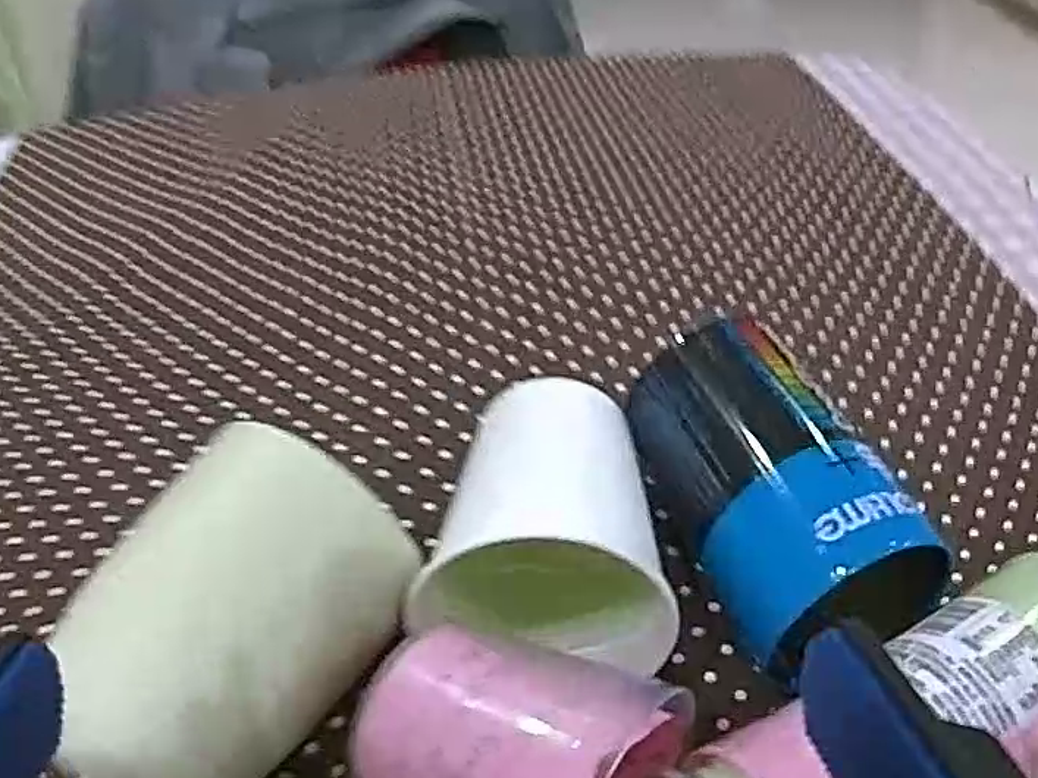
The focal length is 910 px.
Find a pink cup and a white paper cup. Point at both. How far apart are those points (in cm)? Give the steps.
Pink cup: pixel (521, 759), depth ≈ 19.1 cm
White paper cup: pixel (253, 593), depth ≈ 22.1 cm
Difference in the image plane ≈ 7.3 cm
Depth difference = 22.1 - 19.1 = 3.0 cm
Straight-line distance = √(difference in the image plane² + depth difference²) = √(7.3² + 3.0²) = 7.9 cm
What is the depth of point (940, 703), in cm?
17.3
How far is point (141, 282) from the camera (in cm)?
46.5
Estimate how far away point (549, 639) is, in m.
0.24
